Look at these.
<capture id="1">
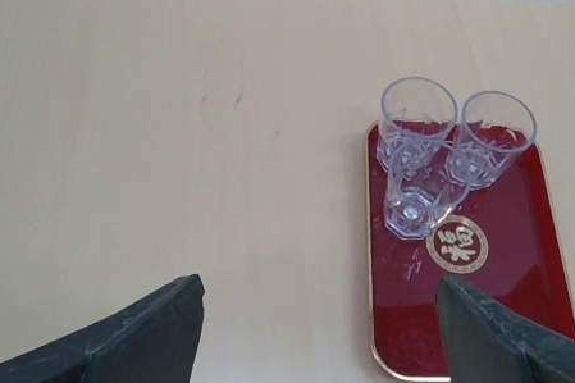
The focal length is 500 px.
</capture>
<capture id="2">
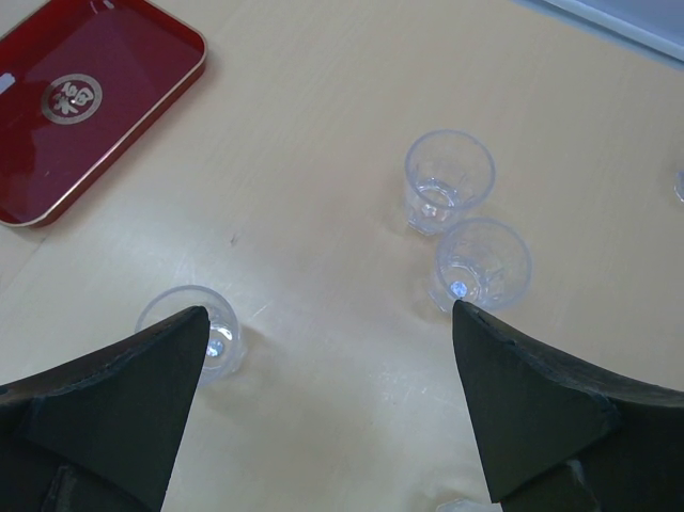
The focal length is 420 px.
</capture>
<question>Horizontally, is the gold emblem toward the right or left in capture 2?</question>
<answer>left</answer>
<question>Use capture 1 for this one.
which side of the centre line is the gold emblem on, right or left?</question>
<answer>right</answer>
